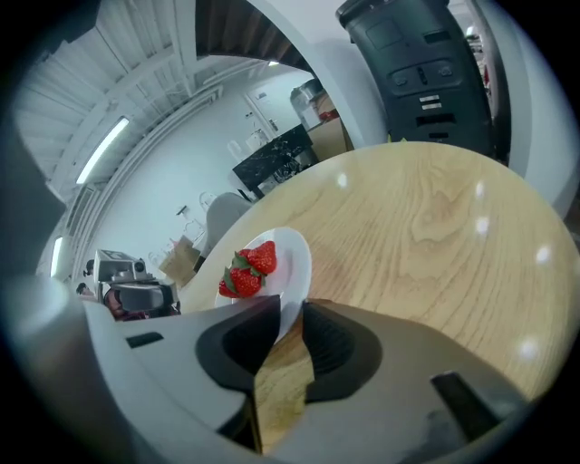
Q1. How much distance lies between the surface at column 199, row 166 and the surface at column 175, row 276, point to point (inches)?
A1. 89.0 in

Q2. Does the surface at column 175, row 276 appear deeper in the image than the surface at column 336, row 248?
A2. yes

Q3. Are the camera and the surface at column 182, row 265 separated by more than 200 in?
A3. no

